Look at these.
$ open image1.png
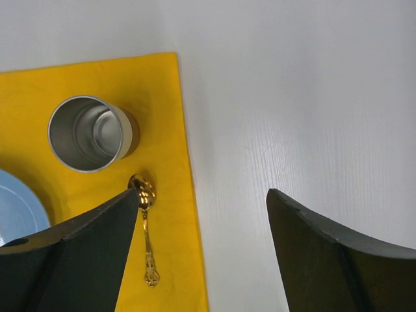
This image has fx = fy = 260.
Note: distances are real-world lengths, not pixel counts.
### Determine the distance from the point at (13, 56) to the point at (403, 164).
53.0 cm.

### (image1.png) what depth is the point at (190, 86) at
32.6 cm.

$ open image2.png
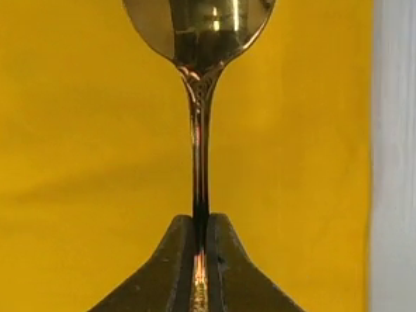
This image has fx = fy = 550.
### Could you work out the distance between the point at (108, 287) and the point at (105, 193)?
5.6 cm.

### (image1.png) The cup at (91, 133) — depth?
32.4 cm.

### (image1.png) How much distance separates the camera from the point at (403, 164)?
32.9 cm.

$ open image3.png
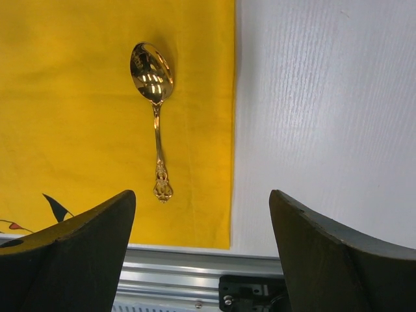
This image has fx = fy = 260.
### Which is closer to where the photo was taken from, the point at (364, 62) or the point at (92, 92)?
The point at (364, 62).

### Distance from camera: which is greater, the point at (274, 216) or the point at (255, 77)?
The point at (255, 77).

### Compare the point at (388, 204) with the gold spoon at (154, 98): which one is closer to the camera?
The gold spoon at (154, 98).

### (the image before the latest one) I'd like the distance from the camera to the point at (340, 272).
26.8 cm.

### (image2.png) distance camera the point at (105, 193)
27.7 cm.

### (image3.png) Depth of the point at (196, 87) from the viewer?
21.7 cm.

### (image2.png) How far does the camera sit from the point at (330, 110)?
24.1 cm.

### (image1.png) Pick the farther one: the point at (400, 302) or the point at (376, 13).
The point at (376, 13).

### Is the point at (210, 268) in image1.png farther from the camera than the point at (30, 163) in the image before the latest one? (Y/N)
Y.

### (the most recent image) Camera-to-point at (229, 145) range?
24.1 cm.

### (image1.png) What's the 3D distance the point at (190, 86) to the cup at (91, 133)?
14.1 cm.

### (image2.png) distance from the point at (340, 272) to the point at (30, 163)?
16.3 cm.

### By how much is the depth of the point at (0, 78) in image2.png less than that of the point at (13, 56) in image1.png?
6.4 cm.

